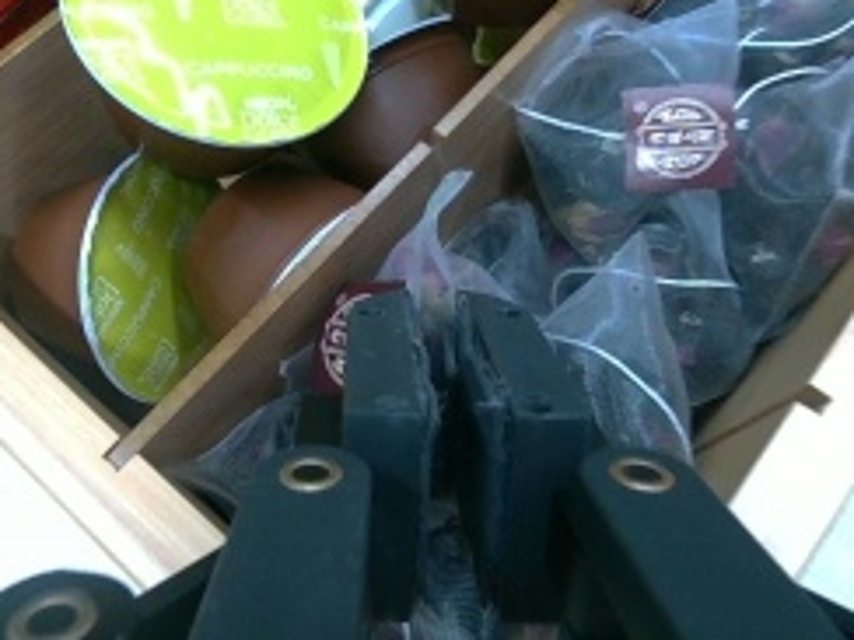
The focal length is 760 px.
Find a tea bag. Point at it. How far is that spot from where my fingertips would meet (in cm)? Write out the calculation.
Where the fingertips would meet: at (425, 362), depth ≈ 11.2 cm
Tea bag: at (617, 57), depth ≈ 14.5 cm
Ahead = object depth − fingertip depth = 14.5 − 11.2 = 3.3 cm
Right of the fingertips ≈ 3.9 cm
Down from the fingertips ≈ -5.6 cm
Total distance = √(ahead² + right² + down²) = √(3.3² + 3.9² + (-5.6)²) = 7.6 cm
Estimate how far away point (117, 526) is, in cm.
10.2
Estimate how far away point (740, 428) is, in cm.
12.7
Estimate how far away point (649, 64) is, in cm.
14.5
